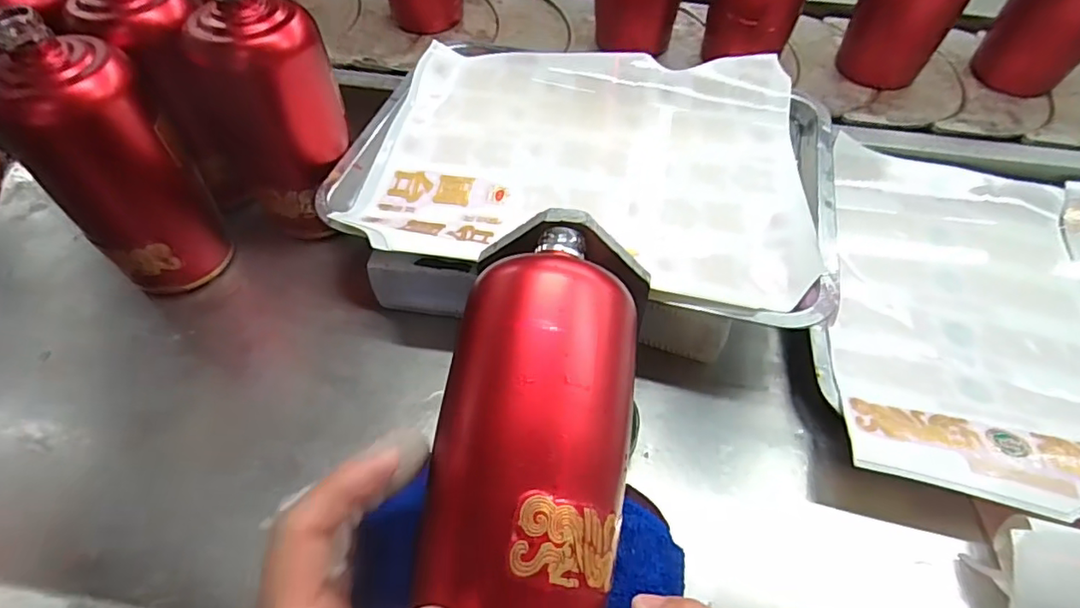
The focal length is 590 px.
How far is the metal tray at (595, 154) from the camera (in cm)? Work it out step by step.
Edges: (321, 190), (839, 290)
Actual span ≈ 40.0 cm
Span in the image = √((839 - 321)² + (290 - 190)²) = 528 px
Depth = focal length · actual span / span in the image = 590 · 40.0 / 528 = 44.7 cm
